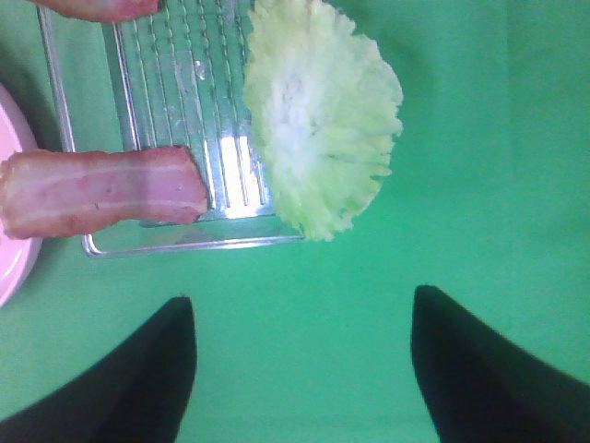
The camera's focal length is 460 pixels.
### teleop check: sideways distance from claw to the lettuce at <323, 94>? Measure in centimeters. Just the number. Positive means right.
1.5

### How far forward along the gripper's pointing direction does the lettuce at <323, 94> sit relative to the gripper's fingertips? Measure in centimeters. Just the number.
11.5

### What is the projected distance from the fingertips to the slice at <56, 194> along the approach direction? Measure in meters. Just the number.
0.122

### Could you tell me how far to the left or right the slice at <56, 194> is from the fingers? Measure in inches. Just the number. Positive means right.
-4.6

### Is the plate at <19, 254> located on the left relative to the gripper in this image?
yes

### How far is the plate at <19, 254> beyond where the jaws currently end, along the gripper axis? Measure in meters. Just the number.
0.178

